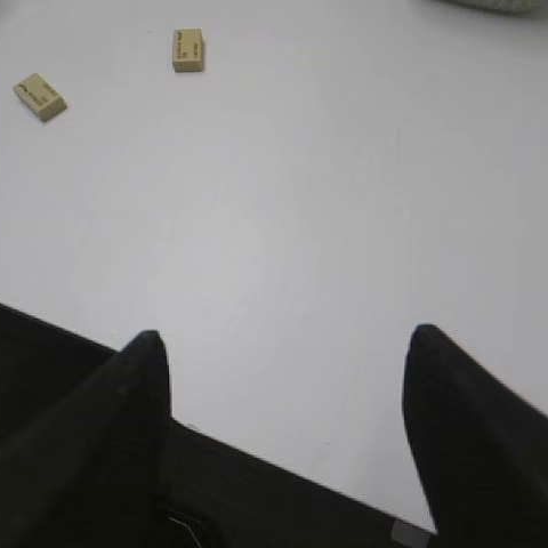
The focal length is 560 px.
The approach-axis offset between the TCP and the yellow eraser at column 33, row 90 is 31.8 cm.
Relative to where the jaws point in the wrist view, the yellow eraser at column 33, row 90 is 1.2 cm up.
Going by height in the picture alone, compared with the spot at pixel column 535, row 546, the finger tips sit higher.
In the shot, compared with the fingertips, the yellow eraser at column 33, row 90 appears higher.
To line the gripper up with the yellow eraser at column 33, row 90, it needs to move 17.6 cm to the left.
